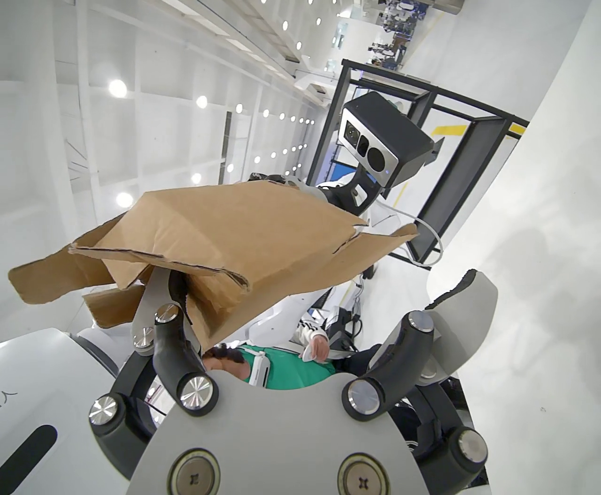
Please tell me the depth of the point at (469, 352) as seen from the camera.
around 7.4 cm

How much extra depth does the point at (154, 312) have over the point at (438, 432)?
around 2.2 cm

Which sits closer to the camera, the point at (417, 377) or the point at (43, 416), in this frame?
the point at (417, 377)

